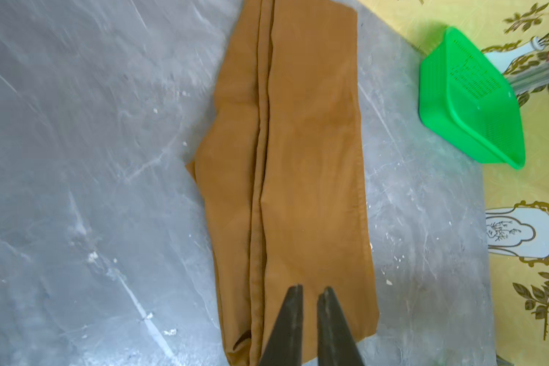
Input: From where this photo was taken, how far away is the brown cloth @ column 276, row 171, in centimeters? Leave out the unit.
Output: 34.1
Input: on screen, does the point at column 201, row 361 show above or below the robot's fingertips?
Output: below
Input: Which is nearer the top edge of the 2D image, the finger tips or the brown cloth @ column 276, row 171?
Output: the brown cloth @ column 276, row 171
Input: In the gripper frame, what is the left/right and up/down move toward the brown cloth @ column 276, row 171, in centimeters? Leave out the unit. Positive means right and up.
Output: -4.1, -7.7
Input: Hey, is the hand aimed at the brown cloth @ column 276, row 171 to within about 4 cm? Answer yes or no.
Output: no
